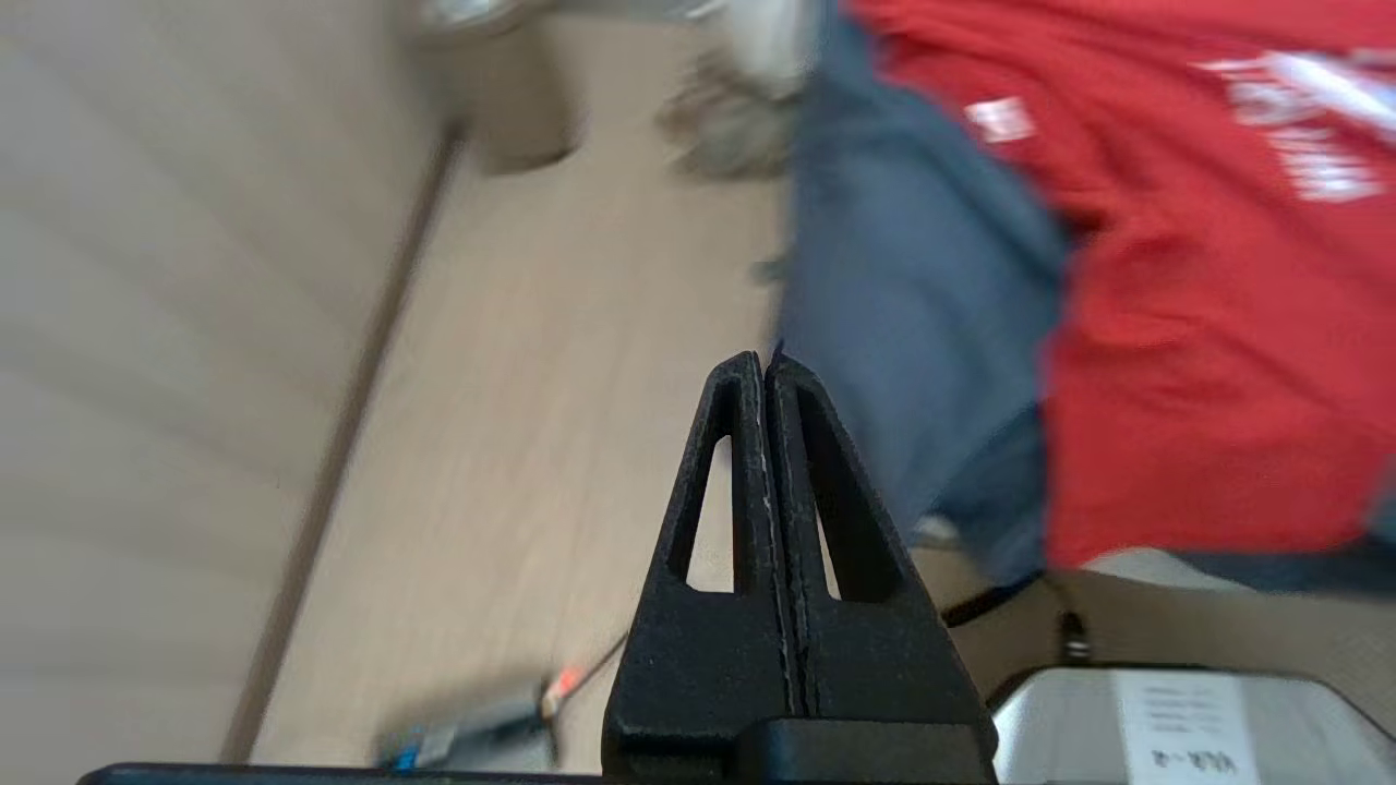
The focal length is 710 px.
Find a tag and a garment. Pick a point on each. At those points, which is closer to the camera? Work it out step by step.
Tag: pixel (1180, 707), depth ≈ 62.3 cm
Garment: pixel (1218, 183), depth ≈ 38.9 cm
Compare the depths: 38.9 < 62.3
Closer: garment
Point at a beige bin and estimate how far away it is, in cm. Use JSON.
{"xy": [530, 116], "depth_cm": 122.7}
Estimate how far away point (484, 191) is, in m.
1.341
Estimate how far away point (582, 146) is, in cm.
135.5
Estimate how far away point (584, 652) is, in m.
0.978
